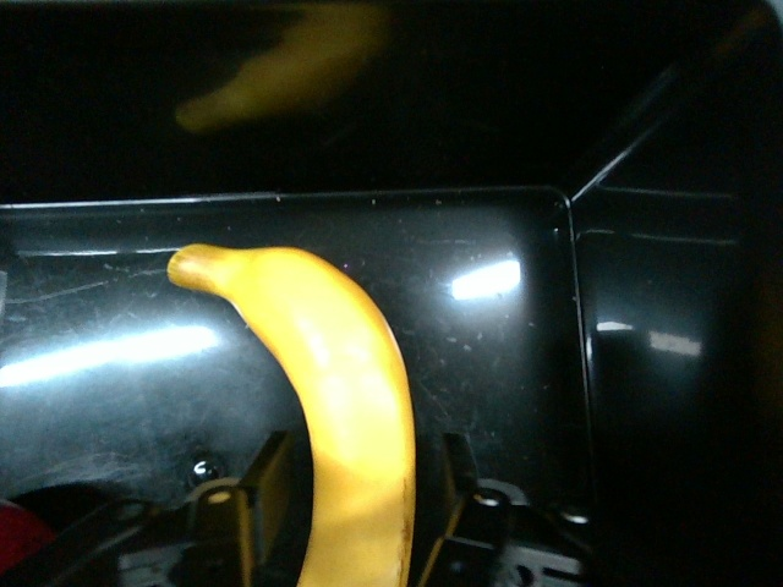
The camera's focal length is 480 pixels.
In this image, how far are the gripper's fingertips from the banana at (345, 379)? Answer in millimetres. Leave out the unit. 43
